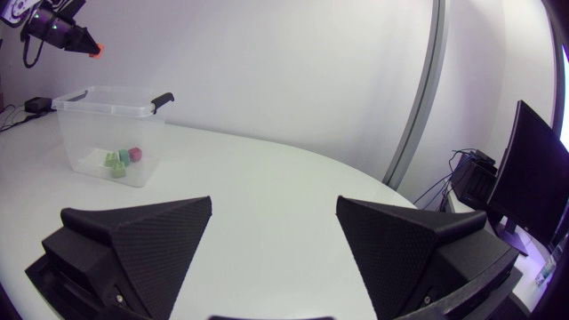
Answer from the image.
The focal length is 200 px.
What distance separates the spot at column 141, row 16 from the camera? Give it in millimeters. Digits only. 524
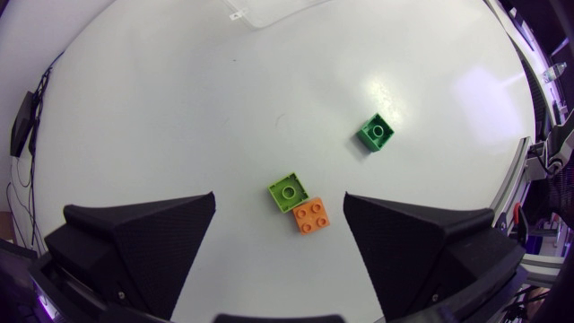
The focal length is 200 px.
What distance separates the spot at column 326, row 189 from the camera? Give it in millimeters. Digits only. 220
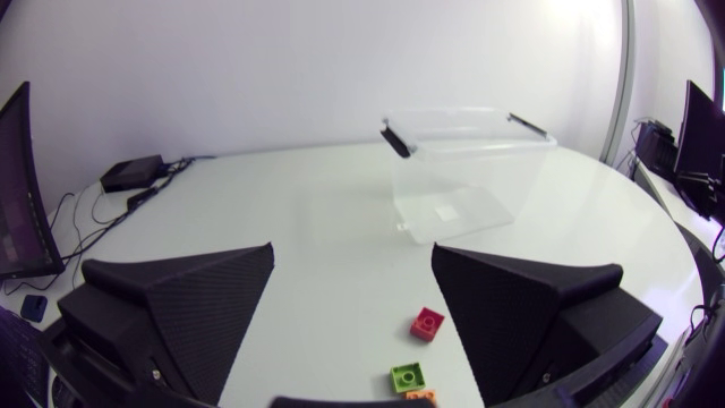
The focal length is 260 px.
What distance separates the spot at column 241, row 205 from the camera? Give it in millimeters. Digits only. 514
